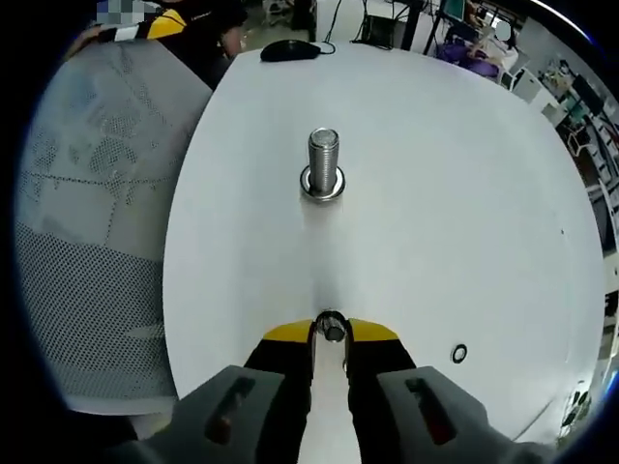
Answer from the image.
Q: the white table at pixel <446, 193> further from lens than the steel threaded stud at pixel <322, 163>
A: yes
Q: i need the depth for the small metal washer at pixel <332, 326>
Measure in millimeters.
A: Approximately 118 mm.
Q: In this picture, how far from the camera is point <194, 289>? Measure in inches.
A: 5.8 in or so.
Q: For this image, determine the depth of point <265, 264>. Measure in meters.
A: Around 0.157 m.
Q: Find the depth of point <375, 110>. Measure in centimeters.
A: About 22.0 cm.
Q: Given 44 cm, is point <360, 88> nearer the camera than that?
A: yes
